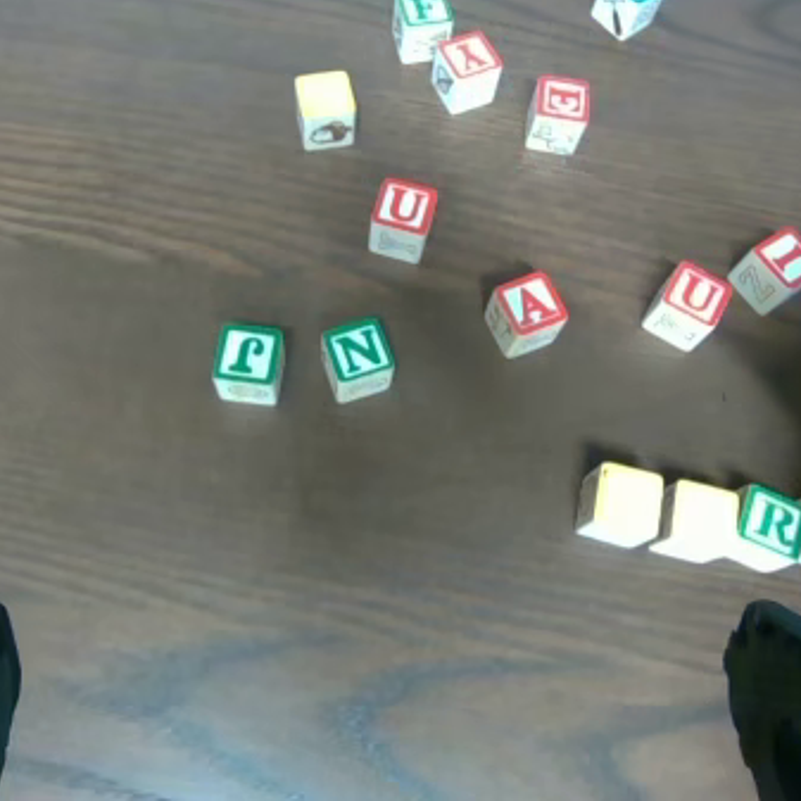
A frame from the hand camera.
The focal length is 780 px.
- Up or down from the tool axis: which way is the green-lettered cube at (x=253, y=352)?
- You'd move down.
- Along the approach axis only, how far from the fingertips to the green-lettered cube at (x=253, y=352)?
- Something like 10.6 inches.
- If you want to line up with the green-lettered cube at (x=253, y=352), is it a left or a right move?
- From what I can see, left.
